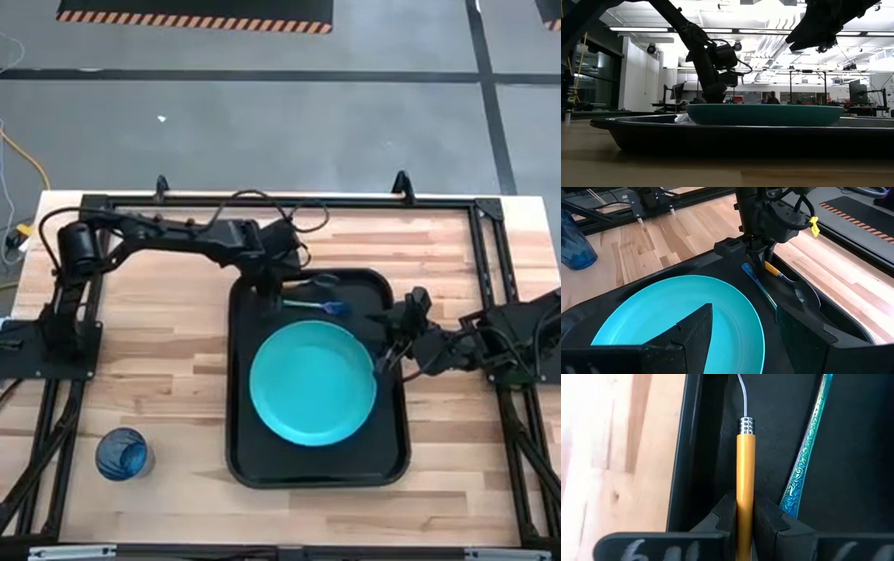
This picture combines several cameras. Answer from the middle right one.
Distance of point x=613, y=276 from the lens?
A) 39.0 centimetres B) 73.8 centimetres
A

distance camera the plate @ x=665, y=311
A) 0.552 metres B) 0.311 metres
B

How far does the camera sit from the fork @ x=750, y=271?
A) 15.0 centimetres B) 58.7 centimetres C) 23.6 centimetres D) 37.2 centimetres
D

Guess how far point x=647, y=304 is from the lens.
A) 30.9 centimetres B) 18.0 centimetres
A

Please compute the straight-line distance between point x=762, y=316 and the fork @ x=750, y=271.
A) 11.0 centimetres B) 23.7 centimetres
A

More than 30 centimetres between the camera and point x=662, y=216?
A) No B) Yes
B

